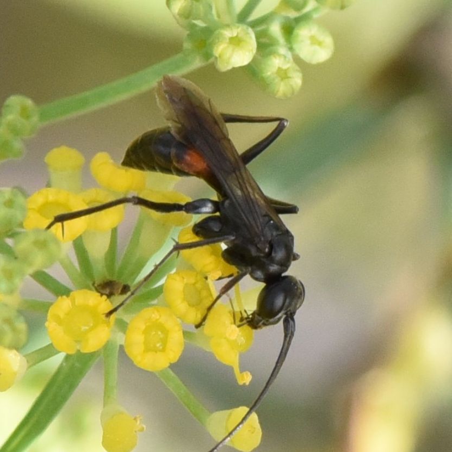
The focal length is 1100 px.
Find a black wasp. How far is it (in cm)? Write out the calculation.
Position in the image: (229, 212)
Edge pixels: (168, 75), (279, 368)
Span in the image = sqrt((279 - 168)^2 + (368 - 75)^2) = 313 px
Real span: about 1.5 cm
Distance = focal length * real span / span in the image = 1100 * 1.5 / 313 = 5.3 cm
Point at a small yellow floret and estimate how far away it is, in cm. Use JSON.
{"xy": [228, 339], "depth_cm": 4.7}
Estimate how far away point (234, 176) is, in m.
0.053
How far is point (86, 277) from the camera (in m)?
0.048
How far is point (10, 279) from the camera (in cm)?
4.3
